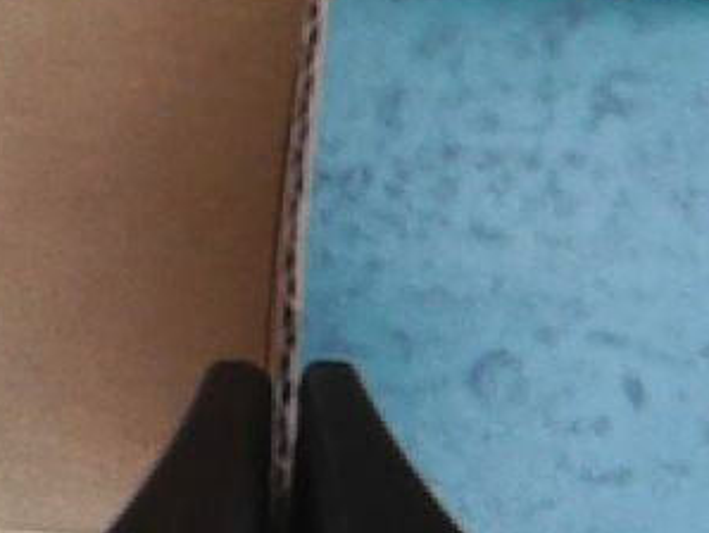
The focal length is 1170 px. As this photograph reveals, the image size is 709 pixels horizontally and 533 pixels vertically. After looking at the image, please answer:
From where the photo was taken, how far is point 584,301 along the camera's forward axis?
20.0cm

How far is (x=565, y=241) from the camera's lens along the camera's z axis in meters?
0.198

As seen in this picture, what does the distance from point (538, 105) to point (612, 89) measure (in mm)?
13

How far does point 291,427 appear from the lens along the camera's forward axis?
107 mm

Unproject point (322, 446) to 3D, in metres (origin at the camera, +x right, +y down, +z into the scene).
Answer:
(-0.003, 0.015, 0.101)

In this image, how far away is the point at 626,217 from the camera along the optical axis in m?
0.199

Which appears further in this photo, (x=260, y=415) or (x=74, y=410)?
(x=74, y=410)

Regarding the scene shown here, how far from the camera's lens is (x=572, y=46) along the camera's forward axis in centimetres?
19.4

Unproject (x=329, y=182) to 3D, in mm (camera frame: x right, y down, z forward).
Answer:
(-4, -14, 189)

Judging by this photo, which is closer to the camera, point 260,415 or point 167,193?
point 260,415

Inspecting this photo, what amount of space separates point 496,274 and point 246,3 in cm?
6.0

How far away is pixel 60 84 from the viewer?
18.0 centimetres

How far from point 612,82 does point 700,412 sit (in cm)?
5.7

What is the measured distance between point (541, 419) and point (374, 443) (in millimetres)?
103

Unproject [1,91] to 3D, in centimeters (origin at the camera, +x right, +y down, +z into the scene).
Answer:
(-5.5, -2.7, 17.8)

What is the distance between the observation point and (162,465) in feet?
0.319

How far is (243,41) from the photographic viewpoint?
0.606 ft

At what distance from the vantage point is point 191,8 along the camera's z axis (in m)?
0.183

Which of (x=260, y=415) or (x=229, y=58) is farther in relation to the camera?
(x=229, y=58)

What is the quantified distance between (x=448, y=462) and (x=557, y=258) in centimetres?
3.8

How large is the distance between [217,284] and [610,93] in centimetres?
7.2
